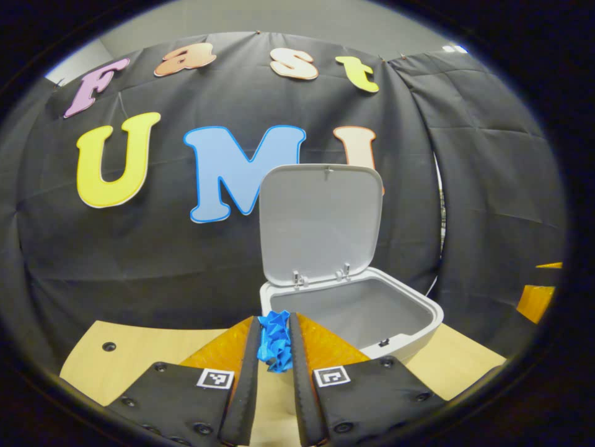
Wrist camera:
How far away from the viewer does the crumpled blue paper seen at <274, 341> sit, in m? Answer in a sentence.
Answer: The camera sees the crumpled blue paper seen at <274, 341> at a depth of 0.106 m.
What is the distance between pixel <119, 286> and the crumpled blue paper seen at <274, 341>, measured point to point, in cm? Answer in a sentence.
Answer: The vector from pixel <119, 286> to the crumpled blue paper seen at <274, 341> has a length of 66.9 cm.
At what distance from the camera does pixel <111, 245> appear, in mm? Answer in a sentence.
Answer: From the viewpoint of this photo, pixel <111, 245> is 412 mm away.
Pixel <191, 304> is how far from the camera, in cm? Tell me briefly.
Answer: Measured from the camera, pixel <191, 304> is 53.0 cm away.
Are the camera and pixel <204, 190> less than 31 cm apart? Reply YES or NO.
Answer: NO.
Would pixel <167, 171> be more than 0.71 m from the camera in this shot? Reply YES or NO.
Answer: NO.
